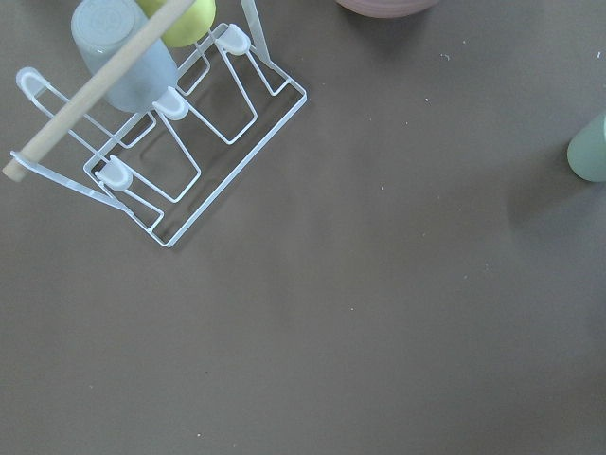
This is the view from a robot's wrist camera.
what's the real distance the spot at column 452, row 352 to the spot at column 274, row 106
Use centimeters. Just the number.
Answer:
32.3
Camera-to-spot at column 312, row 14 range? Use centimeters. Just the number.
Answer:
50.4
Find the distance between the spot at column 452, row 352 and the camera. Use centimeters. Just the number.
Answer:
44.8
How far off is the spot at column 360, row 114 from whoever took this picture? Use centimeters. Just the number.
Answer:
48.5
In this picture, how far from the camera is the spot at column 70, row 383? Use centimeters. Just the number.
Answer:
46.4
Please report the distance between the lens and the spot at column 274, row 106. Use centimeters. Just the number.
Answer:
49.1
